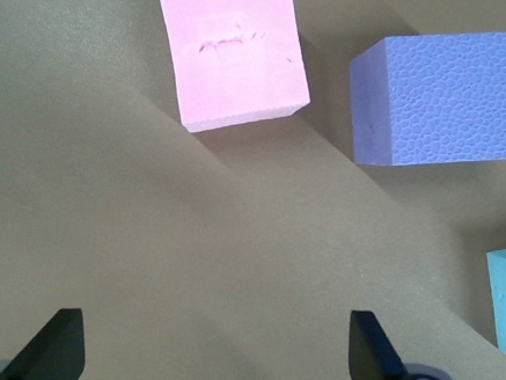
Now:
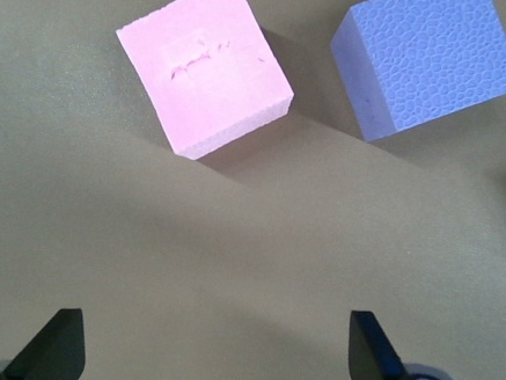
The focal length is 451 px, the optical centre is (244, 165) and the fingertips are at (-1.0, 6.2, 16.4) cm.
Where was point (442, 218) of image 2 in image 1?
[401, 253]
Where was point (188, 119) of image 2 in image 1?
[203, 95]
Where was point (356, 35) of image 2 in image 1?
[382, 64]
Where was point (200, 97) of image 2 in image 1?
[221, 77]
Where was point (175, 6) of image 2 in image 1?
out of view
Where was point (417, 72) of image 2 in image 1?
[426, 116]
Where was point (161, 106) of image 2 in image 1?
[182, 74]
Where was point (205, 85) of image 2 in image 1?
[229, 67]
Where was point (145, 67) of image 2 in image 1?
[177, 32]
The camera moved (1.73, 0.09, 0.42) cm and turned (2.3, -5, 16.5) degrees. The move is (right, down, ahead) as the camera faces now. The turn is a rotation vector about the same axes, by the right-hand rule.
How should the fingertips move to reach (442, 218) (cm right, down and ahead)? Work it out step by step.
Match in image 1: (401, 253)
Lens distortion: small
Without the rotation = (401, 253) rotated by (-2.3, 5, -16.5) degrees = (470, 219)
Disparity in x = 470 - 442 = 28 px
Pixels from centre = 470 - 244 = 226 px
Depth = (focal length * move right - pixels from centre * move ahead) / disparity = (451 * 1.73 - 226 * 0.42) / 28 = (780.23 - 94.92) / 28 = 685.31 / 28 = 24.5 cm
Right of the camera = (x - centre x) * depth / focal length = (442 - 244) * 24.5 / 451 = 10.8 cm
Down from the camera = (y - centre y) * depth / focal length = (218 - 165) * 24.5 / 451 = 2.9 cm
Offset = (right, down, depth) - fingertips = (10.8, 2.9, 24.5) - (-1.0, 6.2, 16.4) = (11.8, -3.3, 8.1) cm
Between the fingers? no
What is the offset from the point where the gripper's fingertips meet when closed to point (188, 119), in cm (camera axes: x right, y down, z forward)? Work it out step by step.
Match in image 1: (203, 95)
Lens distortion: small
Without the rotation = (203, 95) rotated by (-2.3, 5, -16.5) degrees = (227, 122)
Disparity in x = 227 - 188 = 39 px
Pixels from centre = 227 - 244 = -17 px
Depth = (focal length * move right - pixels from centre * move ahead) / disparity = (451 * 1.73 - (-17) * 0.42) / 39 = (780.23 - (-7.14)) / 39 = 787.37 / 39 = 20.2 cm
Right of the camera = (x - centre x) * depth / focal length = (188 - 244) * 20.2 / 451 = -2.5 cm
Down from the camera = (y - centre y) * depth / focal length = (119 - 165) * 20.2 / 451 = -2.1 cm
Offset = (right, down, depth) - fingertips = (-2.5, -2.1, 20.2) - (-1.0, 6.2, 16.4) = (-1.5, -8.3, 3.8) cm
Between the fingers? no
